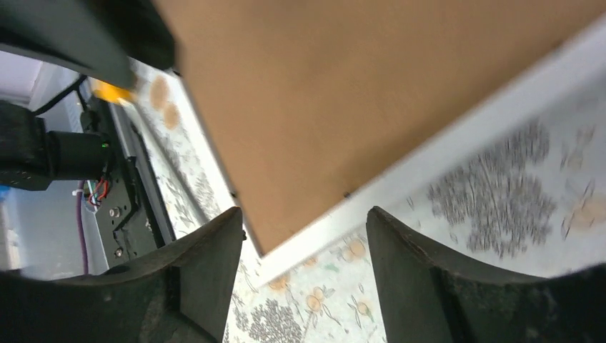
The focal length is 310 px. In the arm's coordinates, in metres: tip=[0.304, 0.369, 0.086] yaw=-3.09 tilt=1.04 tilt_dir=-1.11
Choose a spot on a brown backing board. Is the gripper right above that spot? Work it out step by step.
Brown backing board: at (329, 81)
Spot straight below the gripper: (356, 206)
Gap right in the image ≈ -0.020 m
Gap up in the image ≈ 0.084 m
Image right, in the arm's axes = (cos(yaw), sin(yaw)) = (cos(-3.09), sin(-3.09)) = (-0.999, -0.052)
Image up, in the arm's axes = (-sin(yaw), cos(yaw)) = (0.052, -0.999)
Move = gap right × image right + gap up × image up = -0.020 × (-0.999, -0.052) + 0.084 × (0.052, -0.999) = (0.024, -0.083) m
Goal = tip + move = (0.304, 0.369) + (0.024, -0.083) = (0.328, 0.286) m
Length of the move = √(0.024² + (-0.083)²) = 0.086 m
Lined up (within 0.02 m)? 0.086 ≥ 0.02, so no
